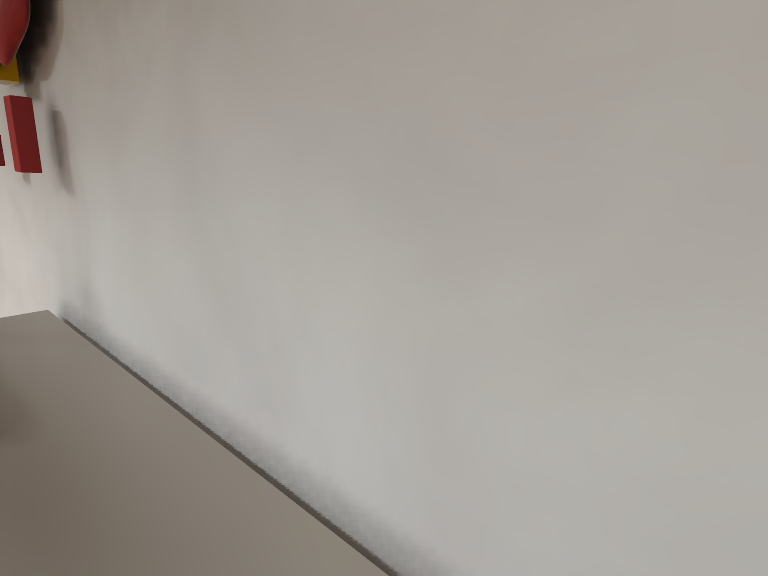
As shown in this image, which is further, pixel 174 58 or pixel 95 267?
pixel 95 267

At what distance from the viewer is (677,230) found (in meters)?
0.224

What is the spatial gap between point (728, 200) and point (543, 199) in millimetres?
86

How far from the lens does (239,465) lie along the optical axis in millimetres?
503

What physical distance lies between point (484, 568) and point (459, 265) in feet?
0.745

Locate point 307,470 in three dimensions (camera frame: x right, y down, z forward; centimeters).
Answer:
(-7.8, 18.7, 46.7)

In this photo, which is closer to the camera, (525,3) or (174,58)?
(525,3)

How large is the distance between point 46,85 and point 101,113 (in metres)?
0.237

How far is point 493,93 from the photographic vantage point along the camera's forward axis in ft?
0.894

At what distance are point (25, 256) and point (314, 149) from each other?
1050 millimetres

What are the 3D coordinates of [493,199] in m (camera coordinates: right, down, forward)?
(0.068, -0.055, 0.284)

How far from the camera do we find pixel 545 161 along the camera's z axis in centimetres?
25.9

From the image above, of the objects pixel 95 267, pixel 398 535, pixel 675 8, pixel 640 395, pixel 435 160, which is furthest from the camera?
pixel 95 267

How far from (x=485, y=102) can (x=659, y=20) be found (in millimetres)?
93

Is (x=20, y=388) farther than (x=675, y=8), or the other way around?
(x=20, y=388)

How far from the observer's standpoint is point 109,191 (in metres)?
0.679

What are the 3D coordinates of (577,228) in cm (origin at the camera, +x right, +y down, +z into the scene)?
(10.8, -3.3, 25.4)

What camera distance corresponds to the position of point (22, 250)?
108.3 cm

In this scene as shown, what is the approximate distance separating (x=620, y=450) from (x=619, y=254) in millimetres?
112

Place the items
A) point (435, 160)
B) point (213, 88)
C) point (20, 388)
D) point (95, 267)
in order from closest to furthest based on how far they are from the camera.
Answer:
1. point (435, 160)
2. point (213, 88)
3. point (20, 388)
4. point (95, 267)

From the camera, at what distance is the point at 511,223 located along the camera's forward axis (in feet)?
0.915

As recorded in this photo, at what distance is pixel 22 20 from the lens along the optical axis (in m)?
0.679

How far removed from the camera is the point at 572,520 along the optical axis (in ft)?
0.939
